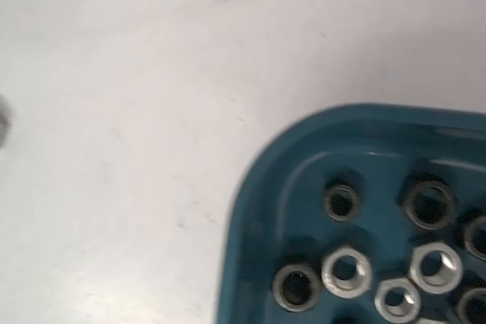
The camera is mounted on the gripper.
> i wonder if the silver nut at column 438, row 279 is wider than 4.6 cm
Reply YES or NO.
NO
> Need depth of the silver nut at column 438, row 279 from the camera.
About 17.5 cm.
